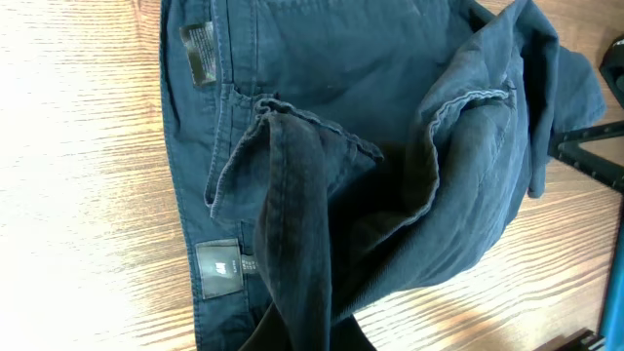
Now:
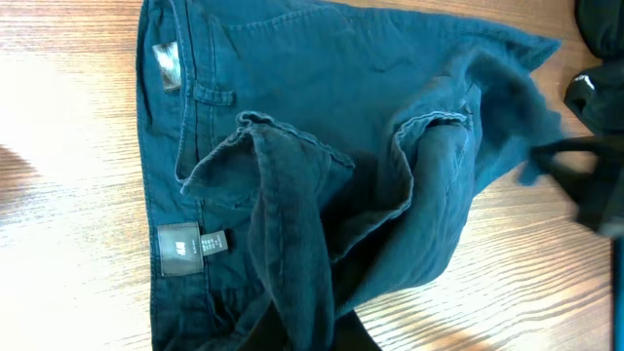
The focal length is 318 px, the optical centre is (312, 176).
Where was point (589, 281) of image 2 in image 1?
[590, 261]
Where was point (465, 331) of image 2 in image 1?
[468, 313]
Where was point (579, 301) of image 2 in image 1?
[578, 281]
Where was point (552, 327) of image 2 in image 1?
[549, 306]
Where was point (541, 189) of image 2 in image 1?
[559, 167]
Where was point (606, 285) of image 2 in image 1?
[606, 264]
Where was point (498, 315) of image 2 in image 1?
[501, 296]
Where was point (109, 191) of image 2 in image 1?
[69, 162]
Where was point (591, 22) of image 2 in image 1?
out of view
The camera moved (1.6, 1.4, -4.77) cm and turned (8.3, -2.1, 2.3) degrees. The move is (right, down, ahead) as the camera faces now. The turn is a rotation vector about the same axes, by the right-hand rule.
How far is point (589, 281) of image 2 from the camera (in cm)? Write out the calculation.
Match in image 1: (590, 261)
Lens distortion: small
With the camera's turn undone = (590, 261) rotated by (-8.3, 2.1, -2.3) degrees = (631, 304)
Parallax in x = 631 - 589 = 42 px
Pixels from centre = 631 - 312 = 319 px
Depth = (focal length * move right - pixels from centre * move ahead) / parallax = (318 * 1.6 - 319 * (-4.77)) / 42 = (508.8 - (-1521.63)) / 42 = 2030.43 / 42 = 48.3 cm
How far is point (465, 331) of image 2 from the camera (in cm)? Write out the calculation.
Match in image 1: (468, 313)
Lens distortion: small
With the camera's turn undone = (468, 313) rotated by (-8.3, 2.1, -2.3) degrees = (503, 368)
Parallax in x = 503 - 465 = 38 px
Pixels from centre = 503 - 312 = 191 px
Depth = (focal length * move right - pixels from centre * move ahead) / parallax = (318 * 1.6 - 191 * (-4.77)) / 38 = (508.8 - (-911.07)) / 38 = 1419.87 / 38 = 37.4 cm
